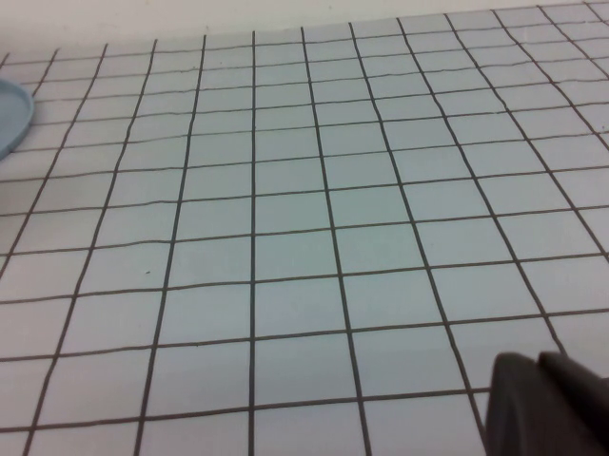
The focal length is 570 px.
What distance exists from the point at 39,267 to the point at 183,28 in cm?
31.0

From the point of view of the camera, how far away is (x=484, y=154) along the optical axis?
0.387 metres

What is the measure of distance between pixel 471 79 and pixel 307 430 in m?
0.333

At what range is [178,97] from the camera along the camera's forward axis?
45.9 cm

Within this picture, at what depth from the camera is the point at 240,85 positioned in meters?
0.472

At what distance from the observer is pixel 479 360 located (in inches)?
10.44

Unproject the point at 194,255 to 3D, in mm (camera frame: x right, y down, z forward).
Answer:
(-57, 11, 323)

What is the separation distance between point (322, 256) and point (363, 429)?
105 millimetres

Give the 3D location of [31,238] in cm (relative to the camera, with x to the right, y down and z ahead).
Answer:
(-15.4, 0.2, 33.8)

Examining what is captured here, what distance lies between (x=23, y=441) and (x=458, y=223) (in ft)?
0.809

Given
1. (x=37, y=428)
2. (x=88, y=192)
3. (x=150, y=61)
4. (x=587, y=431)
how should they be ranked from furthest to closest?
1. (x=150, y=61)
2. (x=88, y=192)
3. (x=37, y=428)
4. (x=587, y=431)

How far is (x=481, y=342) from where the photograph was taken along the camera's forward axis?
272 mm

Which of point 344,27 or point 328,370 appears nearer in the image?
point 328,370

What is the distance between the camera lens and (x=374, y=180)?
1.215 ft

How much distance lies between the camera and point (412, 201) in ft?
1.156

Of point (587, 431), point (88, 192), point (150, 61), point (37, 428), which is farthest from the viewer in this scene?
point (150, 61)

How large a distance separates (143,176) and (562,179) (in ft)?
0.883

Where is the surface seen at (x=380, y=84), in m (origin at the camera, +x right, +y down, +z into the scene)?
(0.067, -0.122, 0.465)

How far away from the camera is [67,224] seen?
34.7 cm

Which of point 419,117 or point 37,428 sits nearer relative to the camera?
point 37,428

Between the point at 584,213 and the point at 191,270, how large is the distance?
0.753ft

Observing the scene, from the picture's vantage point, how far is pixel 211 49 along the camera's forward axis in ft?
1.712

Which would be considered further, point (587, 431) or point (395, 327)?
point (395, 327)
